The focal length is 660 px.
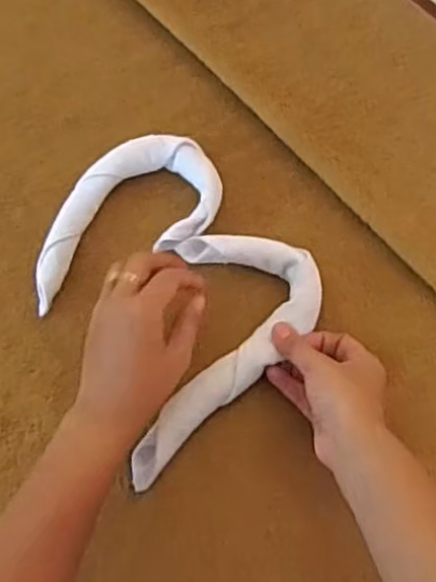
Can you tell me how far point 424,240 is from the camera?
60.8 centimetres

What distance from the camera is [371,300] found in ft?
1.982

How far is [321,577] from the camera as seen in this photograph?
538 mm

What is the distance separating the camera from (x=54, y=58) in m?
0.689

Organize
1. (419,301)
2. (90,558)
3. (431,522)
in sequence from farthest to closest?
(419,301)
(90,558)
(431,522)

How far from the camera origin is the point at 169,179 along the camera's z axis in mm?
633

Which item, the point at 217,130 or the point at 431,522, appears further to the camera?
the point at 217,130

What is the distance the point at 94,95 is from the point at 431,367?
1.378 feet

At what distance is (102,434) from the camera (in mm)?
494

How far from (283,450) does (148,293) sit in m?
0.169

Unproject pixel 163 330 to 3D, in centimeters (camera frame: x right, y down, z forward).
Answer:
(-4.1, 2.6, 51.5)

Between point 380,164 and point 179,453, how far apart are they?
1.043 ft

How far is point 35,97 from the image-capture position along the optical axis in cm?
66.9

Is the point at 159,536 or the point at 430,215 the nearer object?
the point at 159,536

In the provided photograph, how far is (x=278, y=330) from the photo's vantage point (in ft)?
1.858

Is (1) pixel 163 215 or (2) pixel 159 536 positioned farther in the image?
(1) pixel 163 215

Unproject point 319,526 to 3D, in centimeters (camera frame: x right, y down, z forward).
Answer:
(7.8, 17.2, 54.8)

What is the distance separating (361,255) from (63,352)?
278mm

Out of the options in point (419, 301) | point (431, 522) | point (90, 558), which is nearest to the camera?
point (431, 522)

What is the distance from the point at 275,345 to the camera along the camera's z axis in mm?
567

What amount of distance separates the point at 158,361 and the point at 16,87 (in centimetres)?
35.3

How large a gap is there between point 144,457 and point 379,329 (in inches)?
8.88

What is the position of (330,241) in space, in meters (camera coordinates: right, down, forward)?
(0.105, -0.049, 0.620)
